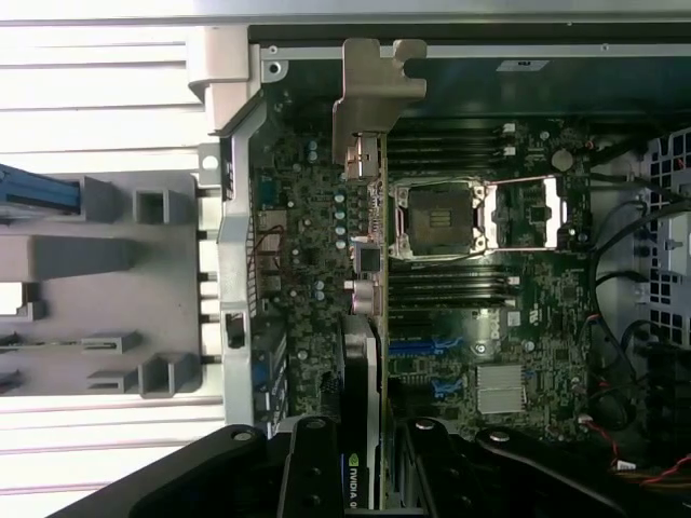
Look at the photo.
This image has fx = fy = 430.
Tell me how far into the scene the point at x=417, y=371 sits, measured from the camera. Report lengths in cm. 39.5 cm.
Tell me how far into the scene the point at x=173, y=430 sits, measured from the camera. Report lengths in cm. 40.9 cm.
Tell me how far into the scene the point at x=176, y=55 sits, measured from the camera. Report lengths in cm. 39.3 cm.
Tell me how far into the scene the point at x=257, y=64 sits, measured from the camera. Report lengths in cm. 23.4 cm.
